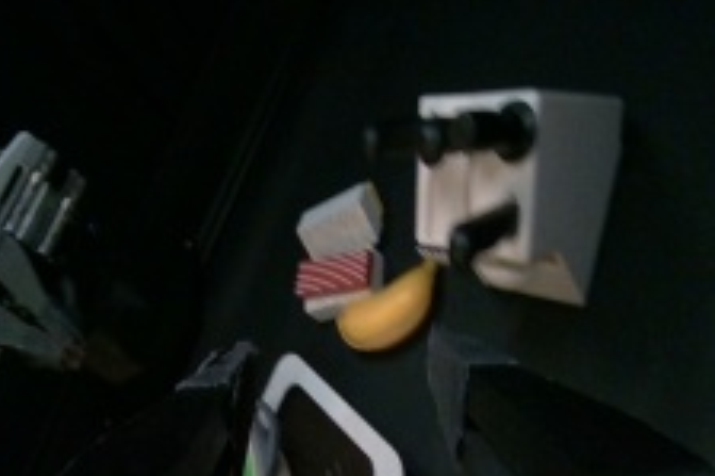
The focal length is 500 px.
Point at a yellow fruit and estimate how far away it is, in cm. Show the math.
Position in the image: (384, 317)
Edge pixels: (345, 340), (433, 289)
Size in the image = √((433 - 345)² + (340 - 289)²) = 102 px
True size ≈ 8.0 cm
Depth = focal length · true size / size in the image = 500 · 8.0 / 102 = 39.2 cm
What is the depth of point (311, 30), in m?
0.638
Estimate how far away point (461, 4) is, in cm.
48.5
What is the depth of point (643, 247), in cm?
31.6
